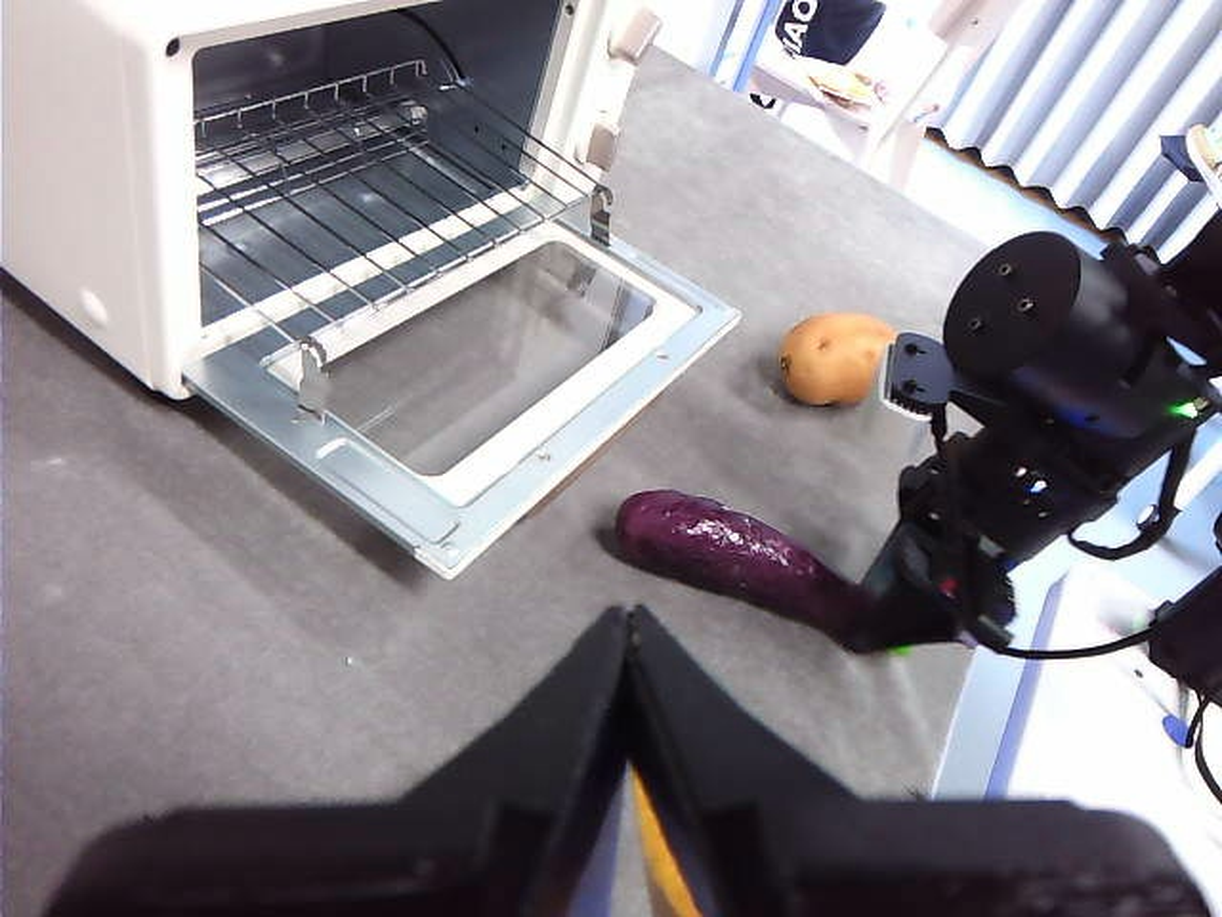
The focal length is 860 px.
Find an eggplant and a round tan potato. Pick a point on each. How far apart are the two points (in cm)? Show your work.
Eggplant: pixel (690, 539), depth ≈ 44.0 cm
Round tan potato: pixel (829, 354), depth ≈ 56.8 cm
Offset across the image ≈ 14.9 cm
Depth offset = 56.8 - 44.0 = 12.8 cm
Total distance = sqrt(offset across the image^2 + depth offset^2) = sqrt(14.9^2 + 12.8^2) = 19.6 cm
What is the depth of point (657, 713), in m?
0.095
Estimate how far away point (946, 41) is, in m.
1.693
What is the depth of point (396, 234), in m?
0.548
